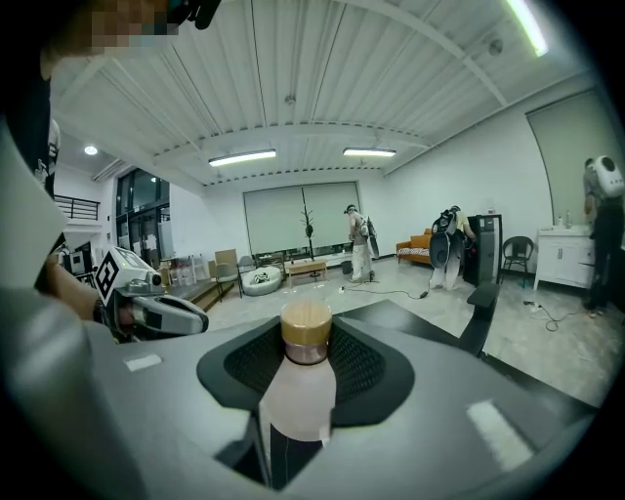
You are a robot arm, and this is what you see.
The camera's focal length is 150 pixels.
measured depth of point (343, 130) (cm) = 207.2
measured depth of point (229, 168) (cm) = 289.6
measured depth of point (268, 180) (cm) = 381.0
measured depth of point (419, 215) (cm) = 332.6
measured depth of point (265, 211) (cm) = 401.5
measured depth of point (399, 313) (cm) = 43.6
